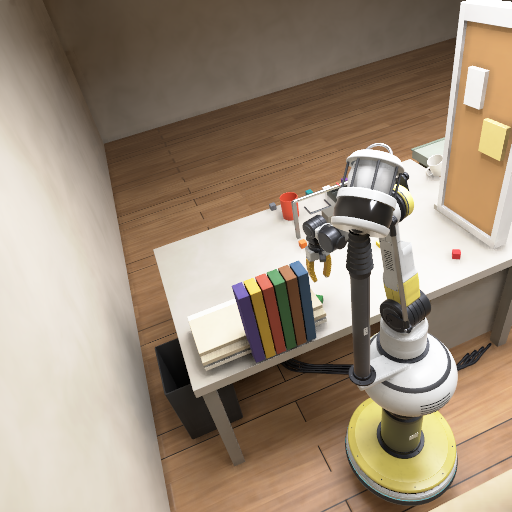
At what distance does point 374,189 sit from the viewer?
979 millimetres

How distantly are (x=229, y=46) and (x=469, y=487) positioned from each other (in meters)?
5.667

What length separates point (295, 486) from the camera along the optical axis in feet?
6.576

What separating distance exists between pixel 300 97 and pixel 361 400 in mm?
4784

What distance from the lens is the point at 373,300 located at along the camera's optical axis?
1.821 m

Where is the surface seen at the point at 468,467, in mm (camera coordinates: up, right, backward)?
(-974, 979, -1939)

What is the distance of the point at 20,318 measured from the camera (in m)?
1.152

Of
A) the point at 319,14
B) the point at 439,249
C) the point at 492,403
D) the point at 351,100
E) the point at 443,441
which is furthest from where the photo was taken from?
the point at 319,14

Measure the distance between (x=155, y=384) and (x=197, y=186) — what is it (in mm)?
2420

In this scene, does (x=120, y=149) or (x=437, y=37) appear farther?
(x=437, y=37)

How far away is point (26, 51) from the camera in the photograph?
8.793 ft

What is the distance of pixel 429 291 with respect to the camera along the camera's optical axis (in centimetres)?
180.6

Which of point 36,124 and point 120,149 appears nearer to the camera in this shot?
point 36,124

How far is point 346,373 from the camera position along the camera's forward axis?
2.411 m

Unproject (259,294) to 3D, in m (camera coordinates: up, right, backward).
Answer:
(-0.133, 0.012, -1.458)

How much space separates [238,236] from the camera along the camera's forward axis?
7.731 feet

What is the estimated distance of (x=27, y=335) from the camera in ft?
3.795

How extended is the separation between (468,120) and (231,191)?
2.717 meters

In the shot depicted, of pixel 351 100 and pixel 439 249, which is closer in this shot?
pixel 439 249

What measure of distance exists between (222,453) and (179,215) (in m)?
2.434

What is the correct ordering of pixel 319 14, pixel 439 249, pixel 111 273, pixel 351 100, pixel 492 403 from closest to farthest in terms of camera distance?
pixel 439 249 → pixel 492 403 → pixel 111 273 → pixel 351 100 → pixel 319 14

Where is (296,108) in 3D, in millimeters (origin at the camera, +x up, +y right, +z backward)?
(1993, 547, -5686)

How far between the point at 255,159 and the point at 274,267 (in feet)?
9.395
